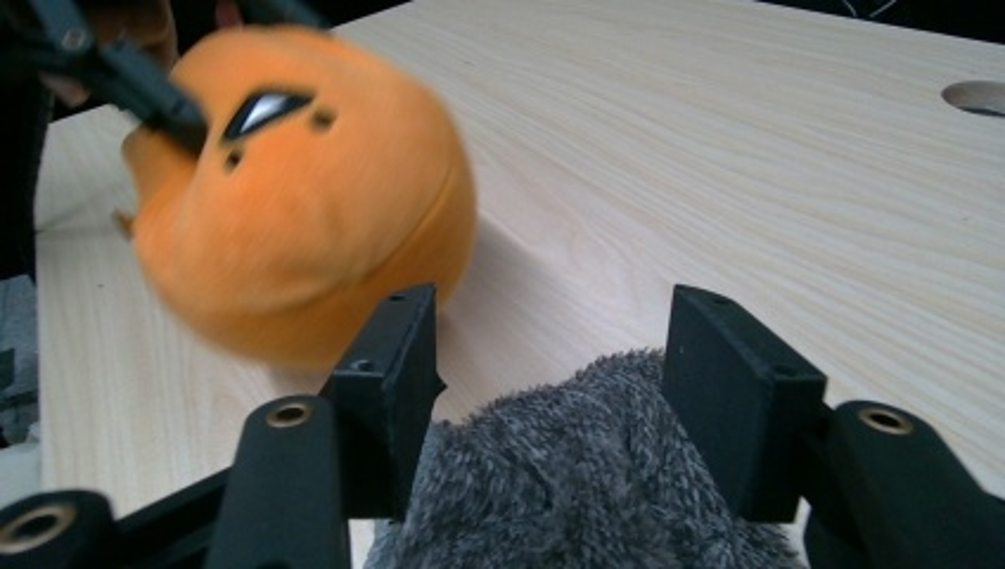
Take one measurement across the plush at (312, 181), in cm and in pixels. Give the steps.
True size ≈ 10.5 cm
Edges: (206, 338), (391, 65)
Apparent size = √((391 - 206)² + (338 - 65)²) = 330 px
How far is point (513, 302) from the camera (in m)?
0.24
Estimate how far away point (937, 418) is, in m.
0.17
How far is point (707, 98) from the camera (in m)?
0.35
